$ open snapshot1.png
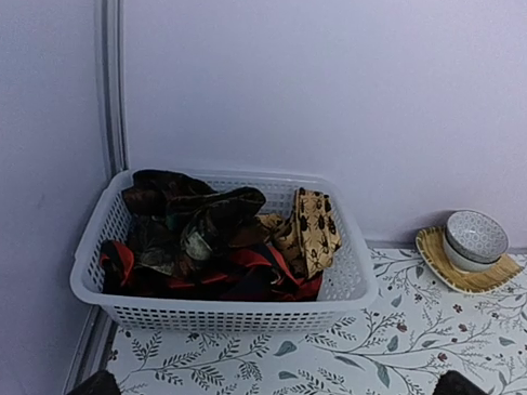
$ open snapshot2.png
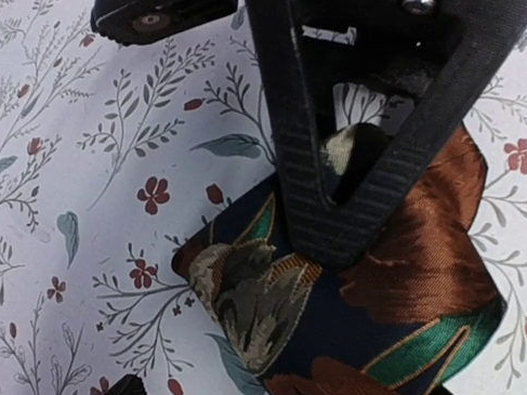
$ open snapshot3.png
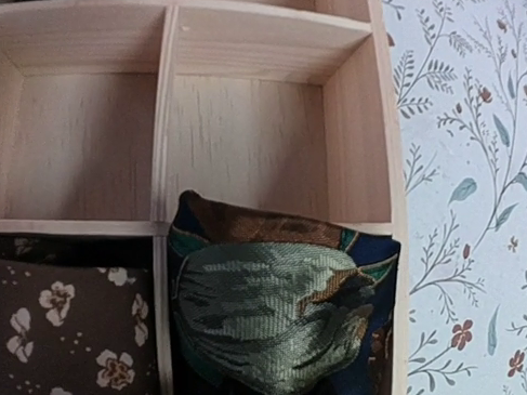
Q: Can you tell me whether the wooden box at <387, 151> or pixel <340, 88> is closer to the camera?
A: The wooden box at <387, 151>
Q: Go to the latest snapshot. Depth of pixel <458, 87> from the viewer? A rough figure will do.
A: 202 millimeters
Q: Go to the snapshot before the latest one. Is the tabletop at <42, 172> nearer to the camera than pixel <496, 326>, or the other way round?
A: Pixel <496, 326>
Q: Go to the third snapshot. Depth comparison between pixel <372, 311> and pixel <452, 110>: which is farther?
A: Pixel <452, 110>
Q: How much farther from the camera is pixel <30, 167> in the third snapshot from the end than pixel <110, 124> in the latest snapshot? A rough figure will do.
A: 168 millimeters
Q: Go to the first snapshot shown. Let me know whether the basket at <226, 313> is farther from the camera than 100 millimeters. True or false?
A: True
